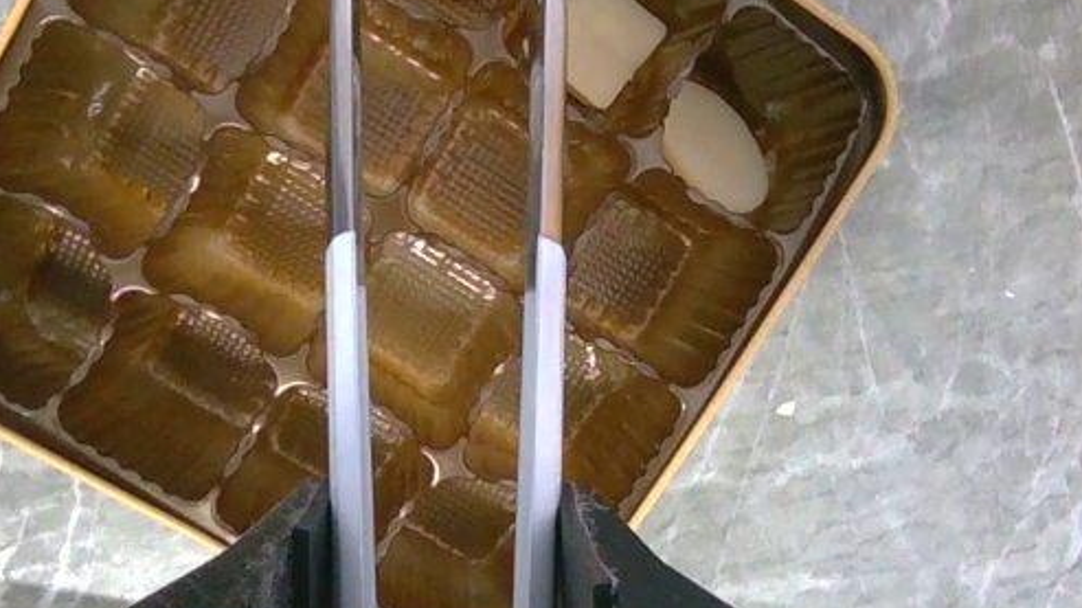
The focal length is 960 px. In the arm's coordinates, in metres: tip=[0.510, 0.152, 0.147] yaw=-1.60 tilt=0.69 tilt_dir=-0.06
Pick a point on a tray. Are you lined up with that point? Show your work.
Tray: pixel (106, 374)
Going straight down, the gripper lands at: (460, 376)
Offset right in the image ≈ -0.089 m
Offset up in the image ≈ 0.005 m
Image right, in the arm's axes = (cos(yaw), sin(yaw)) = (cos(-1.60), sin(-1.60)) = (-0.029, -1.000)
Image up, in the arm's axes = (-sin(yaw), cos(yaw)) = (1.000, -0.029)
Move = offset right × image right + offset up × image up = -0.089 × (-0.029, -1.000) + 0.005 × (1.000, -0.029) = (0.008, 0.089) m
New position = tip + move = (0.510, 0.152) + (0.008, 0.089) = (0.518, 0.241) m
Length of the move = √(0.008² + 0.089²) = 0.089 m
Lined up (within 0.02 m)? 0.089 ≥ 0.02, so no
